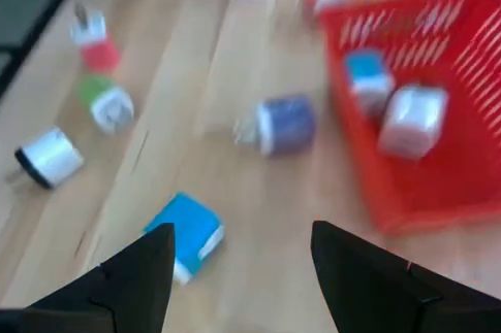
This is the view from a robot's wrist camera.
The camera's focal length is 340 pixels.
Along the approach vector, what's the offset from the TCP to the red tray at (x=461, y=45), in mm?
154
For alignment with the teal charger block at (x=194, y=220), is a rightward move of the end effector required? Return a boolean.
False
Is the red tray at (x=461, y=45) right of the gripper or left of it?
right
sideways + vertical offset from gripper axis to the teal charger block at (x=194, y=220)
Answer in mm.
24 left / 27 down
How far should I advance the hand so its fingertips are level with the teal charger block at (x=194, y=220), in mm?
68
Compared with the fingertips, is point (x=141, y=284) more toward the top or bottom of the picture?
Bottom
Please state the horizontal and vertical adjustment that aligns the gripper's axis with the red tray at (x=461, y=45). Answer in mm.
157 right / 63 up
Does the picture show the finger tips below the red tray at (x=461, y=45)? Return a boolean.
True
